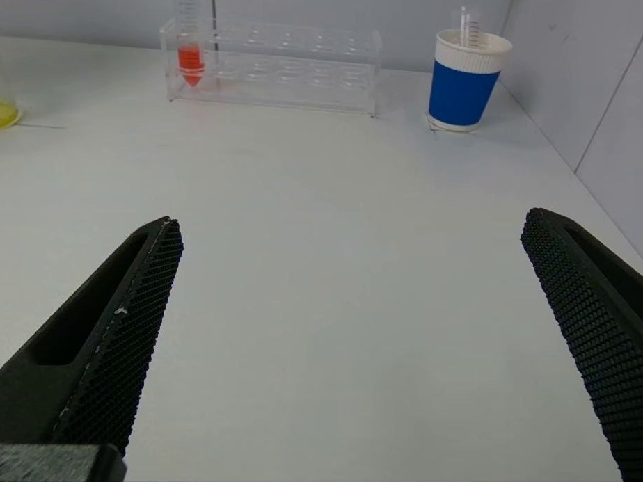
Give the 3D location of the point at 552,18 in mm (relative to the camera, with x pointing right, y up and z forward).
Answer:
(265, 256, 522)

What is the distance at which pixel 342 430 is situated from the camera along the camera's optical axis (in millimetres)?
223

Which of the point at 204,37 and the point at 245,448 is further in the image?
the point at 204,37

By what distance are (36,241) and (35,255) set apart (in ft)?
0.052

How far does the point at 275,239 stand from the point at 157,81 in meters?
0.338

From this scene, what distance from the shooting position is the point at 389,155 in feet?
1.485

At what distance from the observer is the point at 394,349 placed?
0.265 metres

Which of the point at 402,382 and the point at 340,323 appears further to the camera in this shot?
the point at 340,323

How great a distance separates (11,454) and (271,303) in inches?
8.92

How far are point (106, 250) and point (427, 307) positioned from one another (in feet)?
0.724

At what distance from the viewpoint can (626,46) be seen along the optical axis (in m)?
0.391

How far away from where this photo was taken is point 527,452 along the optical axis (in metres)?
0.222

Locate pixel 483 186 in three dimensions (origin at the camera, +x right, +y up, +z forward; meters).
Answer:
(0.149, 0.050, 0.419)

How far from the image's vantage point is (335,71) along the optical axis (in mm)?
613

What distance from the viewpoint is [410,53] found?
0.663m

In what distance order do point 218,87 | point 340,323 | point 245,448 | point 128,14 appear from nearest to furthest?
point 245,448
point 340,323
point 218,87
point 128,14

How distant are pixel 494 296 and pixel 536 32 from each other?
41.4cm

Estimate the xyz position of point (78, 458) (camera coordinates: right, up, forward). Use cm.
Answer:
(-3.2, -2.9, 5.9)

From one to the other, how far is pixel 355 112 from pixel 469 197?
0.612ft

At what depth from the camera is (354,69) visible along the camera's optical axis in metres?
0.633

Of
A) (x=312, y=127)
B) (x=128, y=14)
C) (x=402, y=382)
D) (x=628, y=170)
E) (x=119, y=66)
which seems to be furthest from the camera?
(x=128, y=14)

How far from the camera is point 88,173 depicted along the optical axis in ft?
1.261
